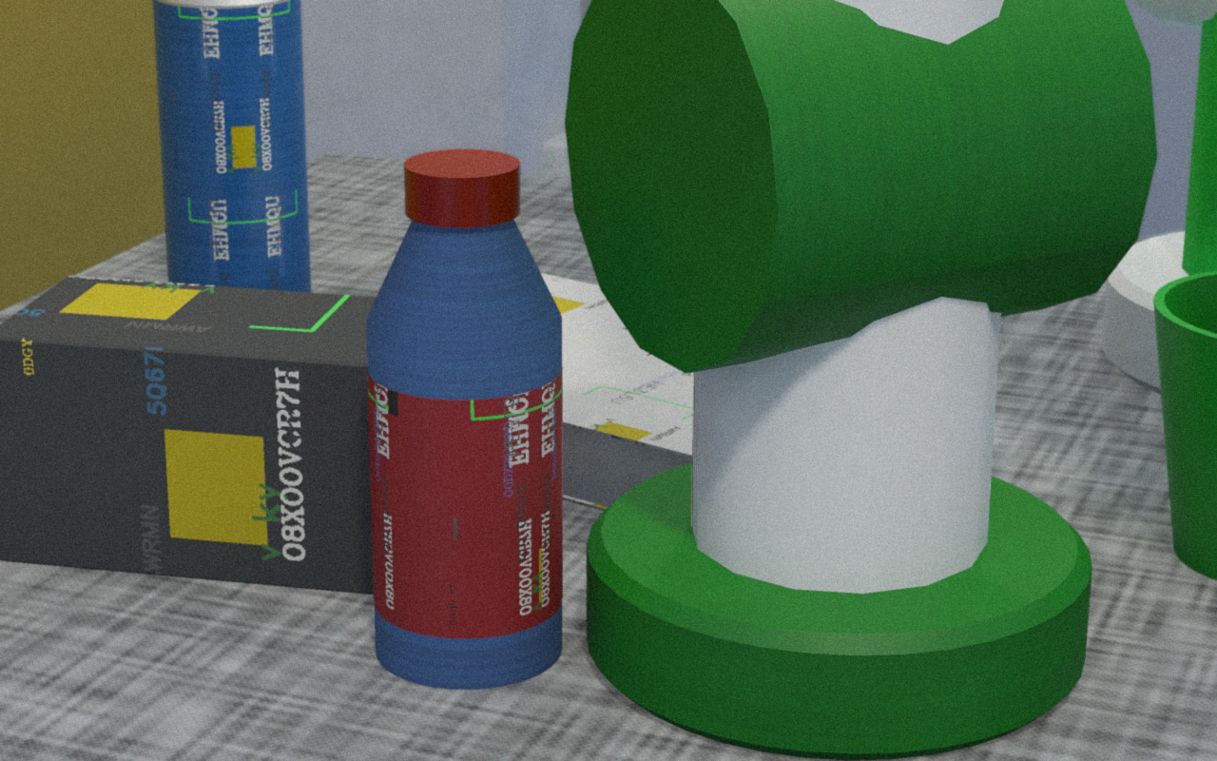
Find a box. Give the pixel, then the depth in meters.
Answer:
(188, 433), 0.719 meters

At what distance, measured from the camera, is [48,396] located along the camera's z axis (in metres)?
0.724

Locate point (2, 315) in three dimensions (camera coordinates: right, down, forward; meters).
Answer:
(-0.234, -0.025, 0.970)

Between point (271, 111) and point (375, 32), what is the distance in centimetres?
267.4

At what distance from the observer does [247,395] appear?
711 mm

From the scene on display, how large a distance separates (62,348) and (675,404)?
196mm

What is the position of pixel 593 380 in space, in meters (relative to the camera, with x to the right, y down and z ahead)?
(-0.005, 0.000, 0.823)

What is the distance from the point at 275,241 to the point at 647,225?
0.314 metres

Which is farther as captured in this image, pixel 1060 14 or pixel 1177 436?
pixel 1177 436

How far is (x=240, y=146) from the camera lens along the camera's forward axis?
0.899m

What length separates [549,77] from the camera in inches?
143.20

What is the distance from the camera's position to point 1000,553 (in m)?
0.668

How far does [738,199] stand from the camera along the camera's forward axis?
590 mm

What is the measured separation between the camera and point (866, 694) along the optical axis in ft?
2.038

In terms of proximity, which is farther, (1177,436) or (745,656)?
(1177,436)

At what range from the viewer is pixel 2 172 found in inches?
43.90

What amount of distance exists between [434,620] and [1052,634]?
0.526ft
